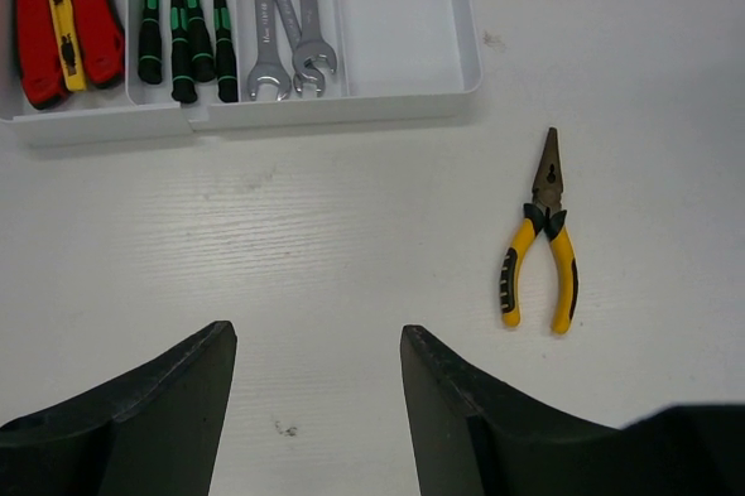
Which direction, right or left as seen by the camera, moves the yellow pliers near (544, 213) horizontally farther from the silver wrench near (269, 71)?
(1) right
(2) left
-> 1
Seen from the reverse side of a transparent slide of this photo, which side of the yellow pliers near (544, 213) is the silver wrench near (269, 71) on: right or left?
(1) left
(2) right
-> 2
